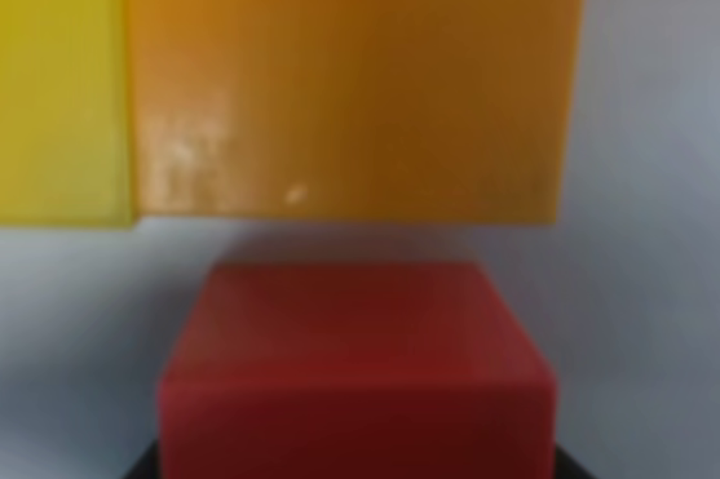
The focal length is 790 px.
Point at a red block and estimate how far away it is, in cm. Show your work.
Location: (357, 408)
Opposite edges: (159, 412), (555, 412)
Apparent size = 555 − 159 = 396 px
Actual size ≈ 4.2 cm
Distance = focal length × actual size ÷ apparent size = 790 × 4.2 ÷ 396 = 8.4 cm
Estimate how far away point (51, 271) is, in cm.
11.2
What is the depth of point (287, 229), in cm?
11.0
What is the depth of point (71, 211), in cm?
7.5
